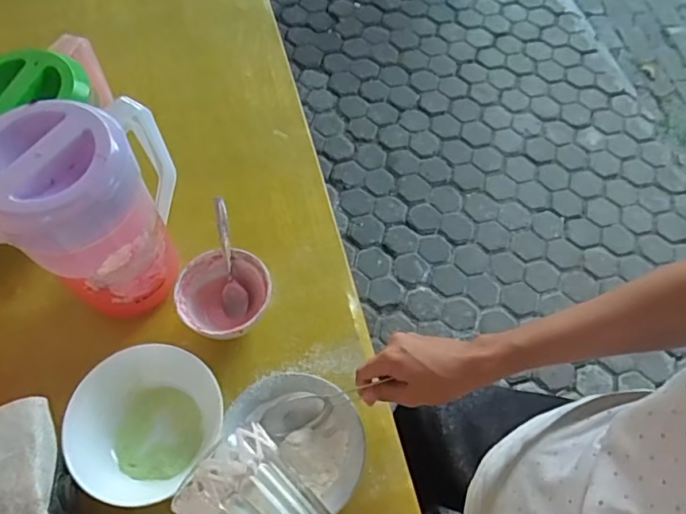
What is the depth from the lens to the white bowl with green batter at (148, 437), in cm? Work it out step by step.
Edge pixels: (143, 343), (143, 506)
Real span parallel to the image plane ≈ 16.0 cm
Span in the image = 506 − 343 = 163 px
Focal length ≈ 550 px
Depth = focal length × real span / span in the image = 550 × 16.0 / 163 = 54.0 cm
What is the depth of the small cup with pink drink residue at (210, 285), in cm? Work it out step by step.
Edge pixels: (173, 293), (271, 293)
Real span parallel to the image plane ≈ 10.6 cm
Span in the image = 271 − 173 = 98 px
Depth = focal length × real span / span in the image = 550 × 10.6 / 98 = 59.5 cm
